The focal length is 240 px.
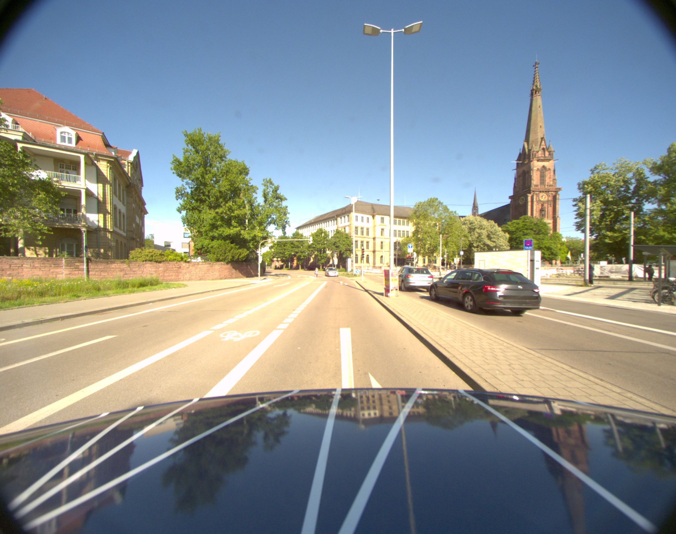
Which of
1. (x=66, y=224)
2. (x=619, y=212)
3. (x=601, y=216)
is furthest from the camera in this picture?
(x=601, y=216)

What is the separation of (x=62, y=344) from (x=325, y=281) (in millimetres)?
21566

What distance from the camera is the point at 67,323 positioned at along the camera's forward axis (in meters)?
8.06

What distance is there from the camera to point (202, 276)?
1099 inches

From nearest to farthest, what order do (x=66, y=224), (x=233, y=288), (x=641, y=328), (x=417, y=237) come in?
1. (x=641, y=328)
2. (x=233, y=288)
3. (x=66, y=224)
4. (x=417, y=237)

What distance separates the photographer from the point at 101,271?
20.8 meters

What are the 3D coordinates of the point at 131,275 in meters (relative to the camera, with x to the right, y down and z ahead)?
(-19.55, 0.53, 22.37)

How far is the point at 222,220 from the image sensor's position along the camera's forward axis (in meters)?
31.8

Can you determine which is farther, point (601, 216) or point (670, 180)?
point (601, 216)

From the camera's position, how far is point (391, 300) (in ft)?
34.5

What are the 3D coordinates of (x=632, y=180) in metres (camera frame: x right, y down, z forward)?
(51.89, -15.81, 41.96)

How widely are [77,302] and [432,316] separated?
613 inches

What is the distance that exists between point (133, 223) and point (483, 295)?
52.3 meters

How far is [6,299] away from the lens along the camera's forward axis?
10.1m

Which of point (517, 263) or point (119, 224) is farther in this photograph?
point (119, 224)

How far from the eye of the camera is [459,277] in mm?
8761

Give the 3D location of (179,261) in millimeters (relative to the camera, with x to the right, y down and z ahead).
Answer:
(-17401, -894, 25824)

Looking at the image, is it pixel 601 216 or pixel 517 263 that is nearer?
pixel 517 263

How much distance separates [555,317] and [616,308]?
396cm

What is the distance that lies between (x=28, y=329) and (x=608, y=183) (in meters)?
67.2

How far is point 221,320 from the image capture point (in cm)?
797

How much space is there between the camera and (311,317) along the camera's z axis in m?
8.07

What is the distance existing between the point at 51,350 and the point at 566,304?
56.7 feet
